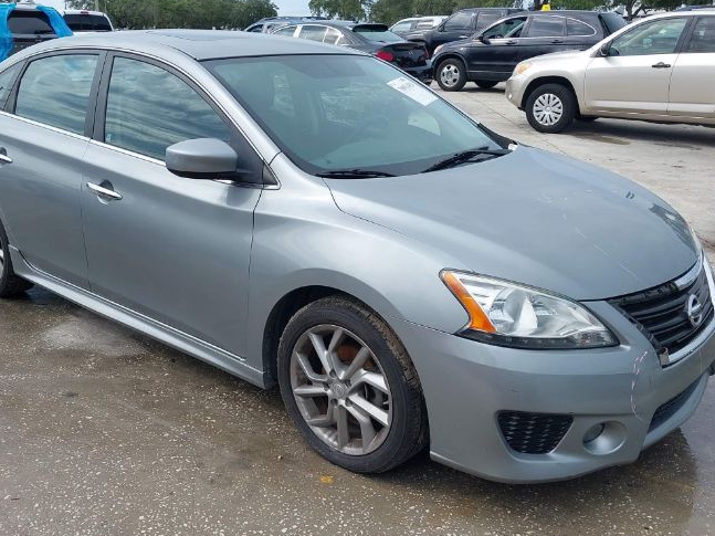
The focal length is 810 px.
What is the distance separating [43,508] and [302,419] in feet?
3.39

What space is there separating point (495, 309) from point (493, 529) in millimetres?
799

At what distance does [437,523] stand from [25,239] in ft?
9.32

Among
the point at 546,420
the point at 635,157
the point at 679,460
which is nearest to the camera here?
the point at 546,420

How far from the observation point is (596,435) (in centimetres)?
283

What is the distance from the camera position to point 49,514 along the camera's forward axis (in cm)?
287

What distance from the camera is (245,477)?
10.3ft

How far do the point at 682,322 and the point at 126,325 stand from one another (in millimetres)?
2519

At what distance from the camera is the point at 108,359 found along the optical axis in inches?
166

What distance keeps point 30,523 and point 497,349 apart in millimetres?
1745

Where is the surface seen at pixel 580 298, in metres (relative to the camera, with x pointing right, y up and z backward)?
(0.75, -0.10, -2.75)

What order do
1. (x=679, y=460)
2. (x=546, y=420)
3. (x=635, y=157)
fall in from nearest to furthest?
(x=546, y=420) < (x=679, y=460) < (x=635, y=157)

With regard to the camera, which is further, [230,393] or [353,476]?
[230,393]

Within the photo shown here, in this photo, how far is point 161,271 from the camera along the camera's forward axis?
3635 millimetres

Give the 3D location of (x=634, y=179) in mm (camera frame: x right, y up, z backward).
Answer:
(2964, 944, -8811)

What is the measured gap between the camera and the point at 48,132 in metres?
4.24

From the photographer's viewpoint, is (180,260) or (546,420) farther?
(180,260)

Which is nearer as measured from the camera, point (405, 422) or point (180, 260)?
point (405, 422)

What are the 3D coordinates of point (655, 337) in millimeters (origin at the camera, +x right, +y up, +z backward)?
(1041, -244, -2868)

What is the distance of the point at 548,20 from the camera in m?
15.9

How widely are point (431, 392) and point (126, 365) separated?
6.47 feet

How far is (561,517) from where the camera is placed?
296 centimetres

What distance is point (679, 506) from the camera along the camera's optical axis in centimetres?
304
